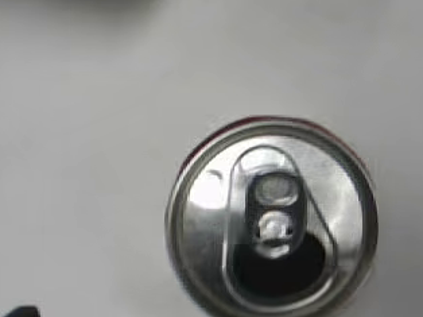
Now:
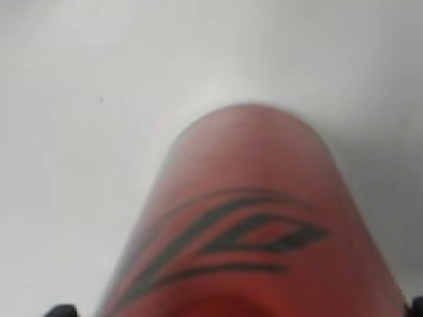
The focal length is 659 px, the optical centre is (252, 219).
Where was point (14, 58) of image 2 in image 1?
[89, 81]
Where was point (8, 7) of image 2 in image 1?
[92, 48]
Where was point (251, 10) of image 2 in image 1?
[250, 63]
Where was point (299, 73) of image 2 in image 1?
[279, 107]
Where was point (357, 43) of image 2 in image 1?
[318, 90]
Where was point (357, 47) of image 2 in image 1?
[318, 93]
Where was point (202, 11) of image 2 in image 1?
[218, 61]
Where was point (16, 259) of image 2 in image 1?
[66, 226]
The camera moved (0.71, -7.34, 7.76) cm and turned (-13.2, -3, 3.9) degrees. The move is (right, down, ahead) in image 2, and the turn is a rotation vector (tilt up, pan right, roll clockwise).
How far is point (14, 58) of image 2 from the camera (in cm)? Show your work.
Match in image 1: (89, 81)
Lens distortion: small
With the camera's turn undone = (89, 81) rotated by (13.2, 3, -3.9) degrees = (99, -74)
Shift in y = -74 − 58 = -132 px
Pixels from centre = -74 − 219 = -293 px
Depth = (focal length × move down − pixels from centre × move ahead) ÷ shift = (659 × (-7.34) − (-293) × 7.76) ÷ (-132) = (-4837.06 − (-2273.68)) ÷ (-132) = -2563.38 ÷ (-132) = 19.4 cm
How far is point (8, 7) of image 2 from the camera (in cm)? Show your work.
Match in image 1: (92, 48)
Lens distortion: small
With the camera's turn undone = (92, 48) rotated by (13.2, 3, -3.9) degrees = (98, -113)
Shift in y = -113 − 7 = -120 px
Pixels from centre = -113 − 219 = -332 px
Depth = (focal length × move down − pixels from centre × move ahead) ÷ shift = (659 × (-7.34) − (-332) × 7.76) ÷ (-120) = (-4837.06 − (-2576.32)) ÷ (-120) = -2260.74 ÷ (-120) = 18.8 cm
